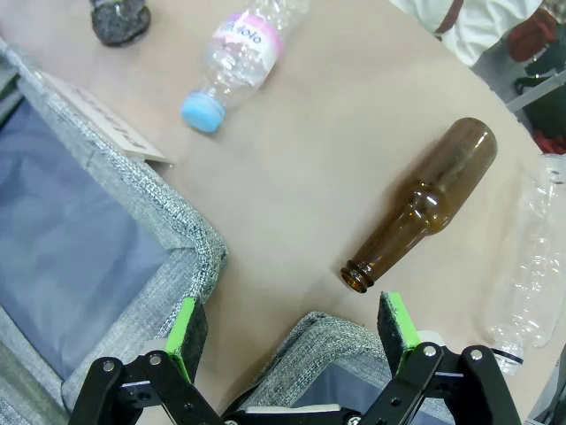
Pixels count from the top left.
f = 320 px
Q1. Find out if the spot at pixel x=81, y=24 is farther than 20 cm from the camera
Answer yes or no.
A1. yes

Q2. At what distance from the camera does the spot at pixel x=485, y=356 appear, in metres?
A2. Close to 0.082 m.

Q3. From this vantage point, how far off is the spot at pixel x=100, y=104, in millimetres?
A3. It's about 240 mm away.

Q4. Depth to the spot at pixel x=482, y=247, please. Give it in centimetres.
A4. About 28.0 cm from the camera.

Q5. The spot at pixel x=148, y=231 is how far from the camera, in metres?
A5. Estimated at 0.236 m.

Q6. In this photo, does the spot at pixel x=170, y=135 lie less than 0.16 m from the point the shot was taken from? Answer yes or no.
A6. no

